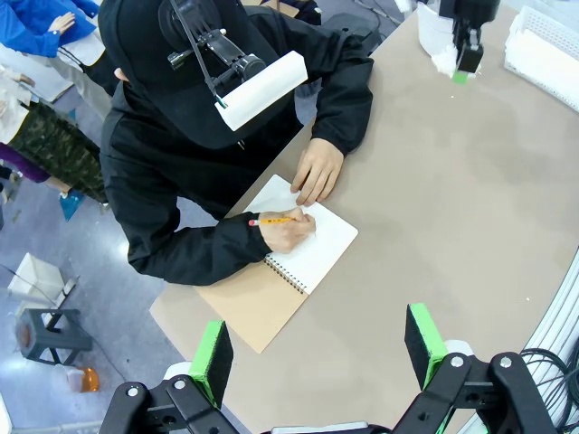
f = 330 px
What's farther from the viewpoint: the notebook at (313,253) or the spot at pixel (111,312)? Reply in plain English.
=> Measured from the camera, the farther of the notebook at (313,253) and the spot at pixel (111,312) is the spot at pixel (111,312).
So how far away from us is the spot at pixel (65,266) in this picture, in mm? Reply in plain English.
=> The camera depth at the spot at pixel (65,266) is 1954 millimeters.
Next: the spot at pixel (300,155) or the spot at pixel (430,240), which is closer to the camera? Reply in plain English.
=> Between the spot at pixel (300,155) and the spot at pixel (430,240), the lens is nearest to the spot at pixel (430,240).
